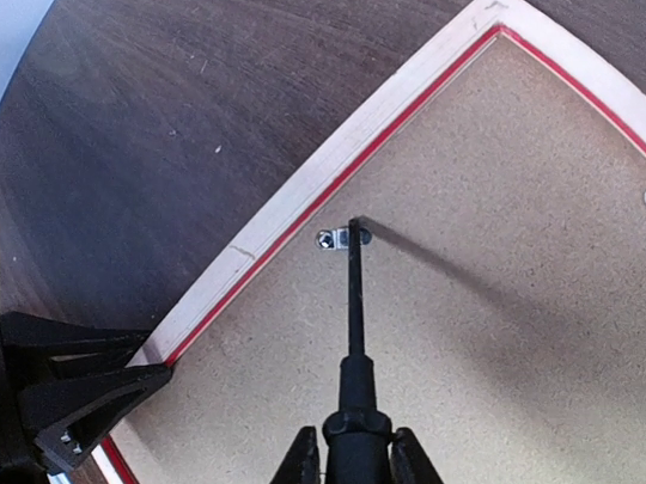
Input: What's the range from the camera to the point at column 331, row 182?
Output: 160 millimeters
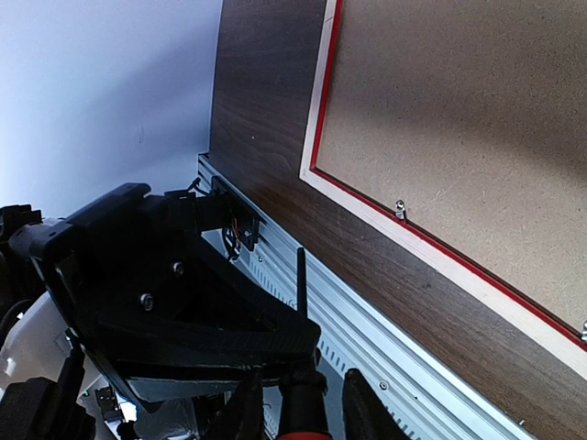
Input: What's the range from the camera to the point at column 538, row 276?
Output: 157 millimeters
